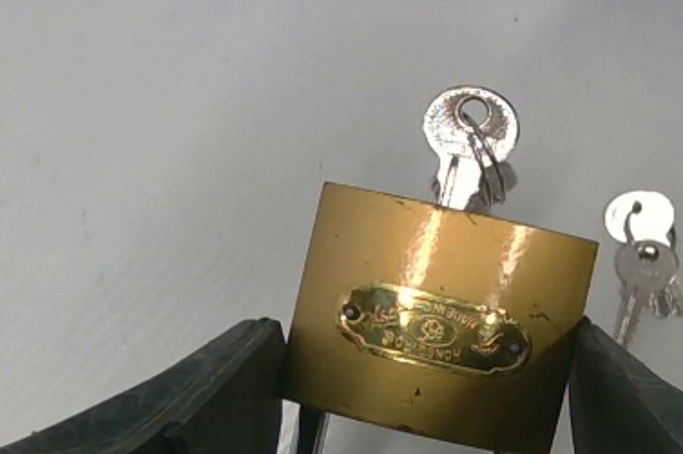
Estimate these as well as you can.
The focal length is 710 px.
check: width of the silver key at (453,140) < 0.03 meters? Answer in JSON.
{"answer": true}
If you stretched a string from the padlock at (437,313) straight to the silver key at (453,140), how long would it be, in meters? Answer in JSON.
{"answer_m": 0.037}
